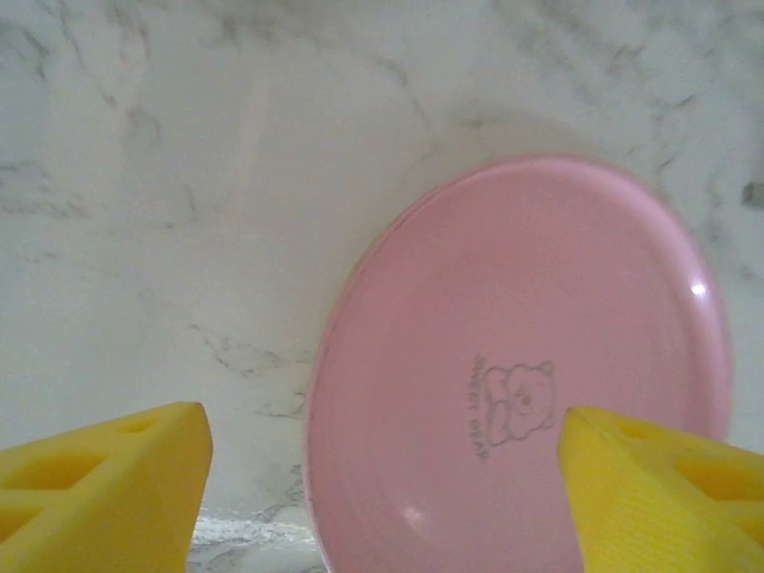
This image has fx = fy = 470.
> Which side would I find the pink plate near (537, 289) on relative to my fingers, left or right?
right
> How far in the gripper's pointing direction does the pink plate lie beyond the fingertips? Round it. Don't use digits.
twelve centimetres
